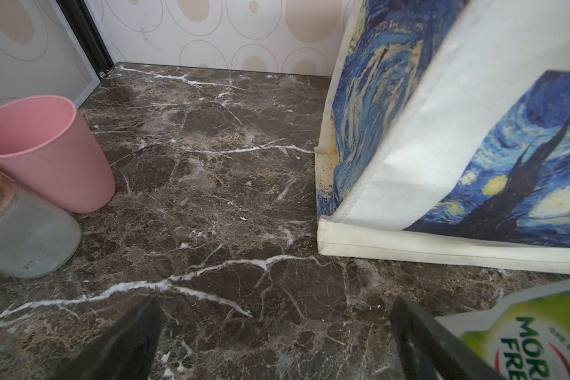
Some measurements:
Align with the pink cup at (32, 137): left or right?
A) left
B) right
A
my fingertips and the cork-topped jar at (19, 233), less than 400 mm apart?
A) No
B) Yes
B
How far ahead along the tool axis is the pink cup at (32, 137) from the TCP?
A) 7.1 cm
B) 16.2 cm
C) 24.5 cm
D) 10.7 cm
B
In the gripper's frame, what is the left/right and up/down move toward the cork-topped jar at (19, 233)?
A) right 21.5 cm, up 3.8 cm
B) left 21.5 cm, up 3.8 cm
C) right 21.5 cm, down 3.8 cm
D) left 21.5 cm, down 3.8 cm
D
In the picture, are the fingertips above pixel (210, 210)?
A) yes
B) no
B
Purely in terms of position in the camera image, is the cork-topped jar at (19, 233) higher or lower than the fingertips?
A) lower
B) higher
B
